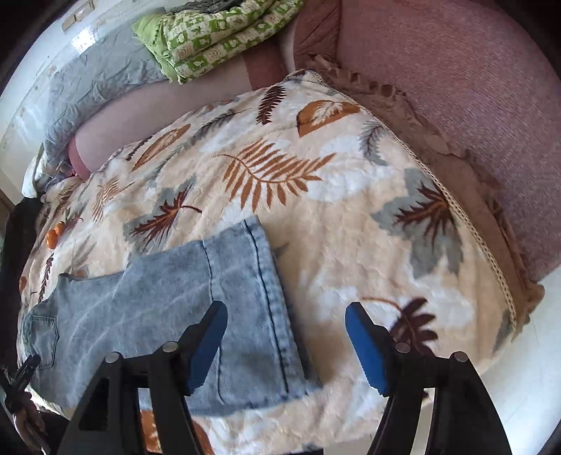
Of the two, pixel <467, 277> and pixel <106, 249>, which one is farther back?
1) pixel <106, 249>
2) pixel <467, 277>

1

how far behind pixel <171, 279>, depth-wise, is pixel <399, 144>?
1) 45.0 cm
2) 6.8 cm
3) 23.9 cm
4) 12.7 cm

2

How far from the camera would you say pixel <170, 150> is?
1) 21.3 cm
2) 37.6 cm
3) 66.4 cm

2

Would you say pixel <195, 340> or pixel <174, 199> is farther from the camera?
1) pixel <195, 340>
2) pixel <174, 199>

2

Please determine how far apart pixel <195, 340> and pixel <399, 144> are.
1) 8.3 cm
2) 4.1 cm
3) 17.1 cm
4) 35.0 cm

4

